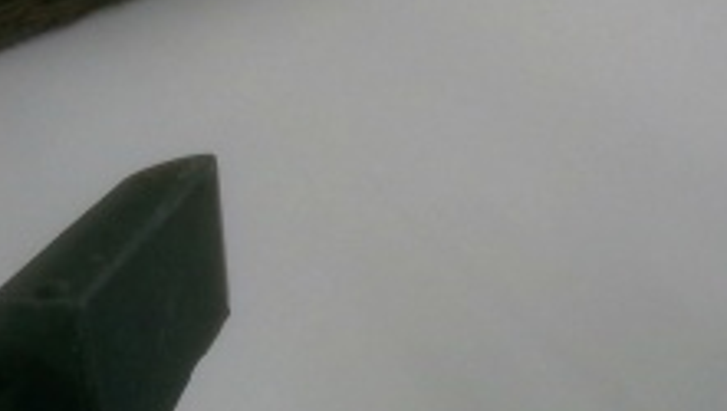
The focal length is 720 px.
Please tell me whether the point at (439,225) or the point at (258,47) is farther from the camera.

point at (258,47)

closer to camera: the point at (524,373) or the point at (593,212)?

point at (524,373)

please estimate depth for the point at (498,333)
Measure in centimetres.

22.5

